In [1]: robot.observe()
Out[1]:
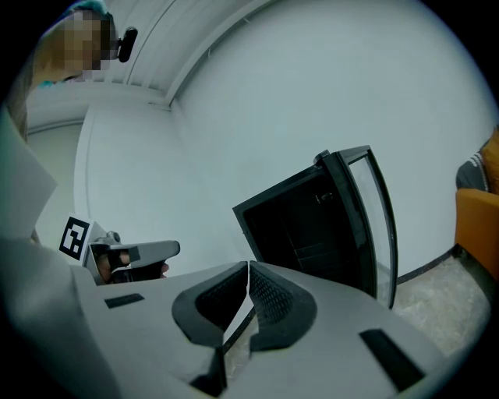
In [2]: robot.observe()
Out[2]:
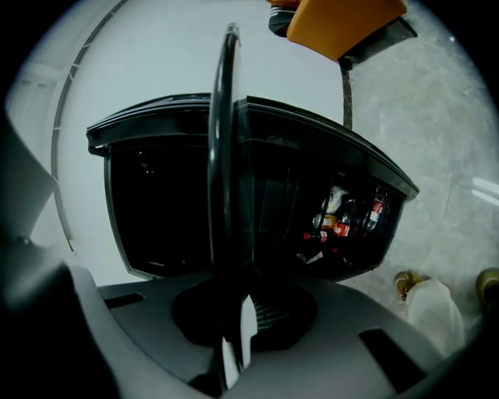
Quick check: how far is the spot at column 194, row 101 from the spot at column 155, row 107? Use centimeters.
About 5.8 cm
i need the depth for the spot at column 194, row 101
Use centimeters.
About 11.0 cm
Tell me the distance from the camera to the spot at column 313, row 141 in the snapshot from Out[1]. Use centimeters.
About 58.3 cm
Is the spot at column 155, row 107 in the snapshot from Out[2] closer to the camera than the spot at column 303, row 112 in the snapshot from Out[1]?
Yes
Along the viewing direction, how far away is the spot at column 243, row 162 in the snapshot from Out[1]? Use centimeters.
About 84.8 cm
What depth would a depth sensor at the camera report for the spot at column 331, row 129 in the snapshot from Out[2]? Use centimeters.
About 12.8 cm
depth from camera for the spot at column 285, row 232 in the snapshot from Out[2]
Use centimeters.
About 55.8 cm
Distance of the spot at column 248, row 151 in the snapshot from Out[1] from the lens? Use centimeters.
About 81.1 cm
